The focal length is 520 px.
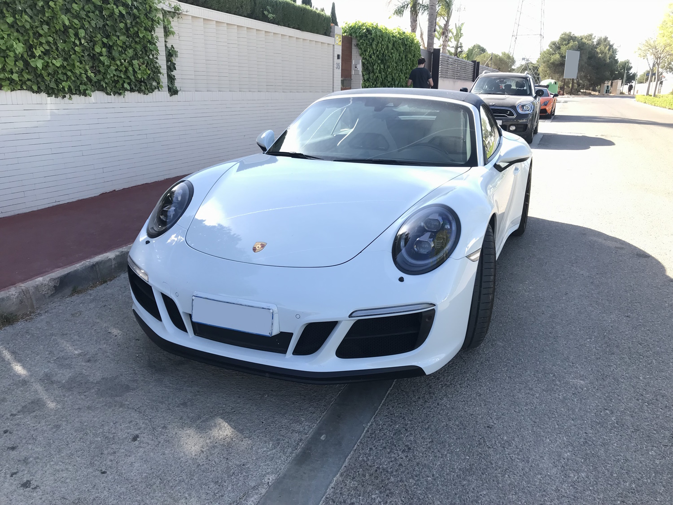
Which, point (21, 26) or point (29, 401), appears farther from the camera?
point (21, 26)

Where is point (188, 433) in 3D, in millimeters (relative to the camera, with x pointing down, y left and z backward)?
(746, 608, -2141)

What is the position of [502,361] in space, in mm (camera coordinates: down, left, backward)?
(571, -872, -2736)

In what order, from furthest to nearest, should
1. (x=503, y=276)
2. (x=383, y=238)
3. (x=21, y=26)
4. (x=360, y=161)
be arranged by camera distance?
(x=21, y=26) > (x=503, y=276) > (x=360, y=161) > (x=383, y=238)

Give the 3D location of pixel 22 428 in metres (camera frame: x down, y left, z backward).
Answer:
(0.72, 1.30, -2.15)

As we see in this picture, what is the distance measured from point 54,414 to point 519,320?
8.35ft

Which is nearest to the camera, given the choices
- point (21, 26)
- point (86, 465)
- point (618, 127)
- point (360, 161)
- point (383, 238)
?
point (86, 465)

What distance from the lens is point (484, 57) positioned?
7231cm

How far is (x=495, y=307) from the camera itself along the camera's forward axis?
11.1ft

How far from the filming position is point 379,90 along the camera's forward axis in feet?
12.7

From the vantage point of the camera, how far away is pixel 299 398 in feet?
7.90

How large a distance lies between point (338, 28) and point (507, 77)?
13.7ft

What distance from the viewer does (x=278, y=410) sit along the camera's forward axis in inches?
91.0

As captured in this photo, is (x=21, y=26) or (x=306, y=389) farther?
(x=21, y=26)

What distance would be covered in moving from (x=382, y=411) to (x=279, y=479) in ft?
1.98

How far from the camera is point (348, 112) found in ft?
11.9

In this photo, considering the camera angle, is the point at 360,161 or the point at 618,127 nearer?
the point at 360,161

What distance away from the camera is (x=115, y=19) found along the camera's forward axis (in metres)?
5.77

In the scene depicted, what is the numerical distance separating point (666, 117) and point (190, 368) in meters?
26.8

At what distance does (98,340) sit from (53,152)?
323 cm

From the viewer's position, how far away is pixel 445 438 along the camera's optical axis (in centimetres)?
214

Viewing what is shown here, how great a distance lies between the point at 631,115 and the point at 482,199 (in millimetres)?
24459

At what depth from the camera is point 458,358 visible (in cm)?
275
